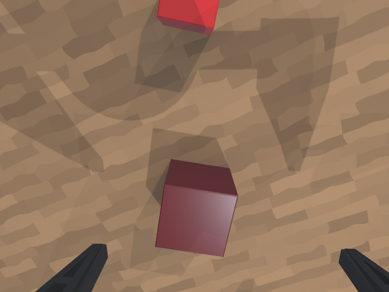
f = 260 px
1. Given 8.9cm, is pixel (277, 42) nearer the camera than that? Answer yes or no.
no
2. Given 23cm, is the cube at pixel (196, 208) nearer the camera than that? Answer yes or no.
yes
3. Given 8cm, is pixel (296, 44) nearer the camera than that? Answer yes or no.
no
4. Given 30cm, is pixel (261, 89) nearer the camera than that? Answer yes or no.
yes
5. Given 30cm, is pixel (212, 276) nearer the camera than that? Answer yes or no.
yes
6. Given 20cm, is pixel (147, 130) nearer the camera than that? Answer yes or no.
yes
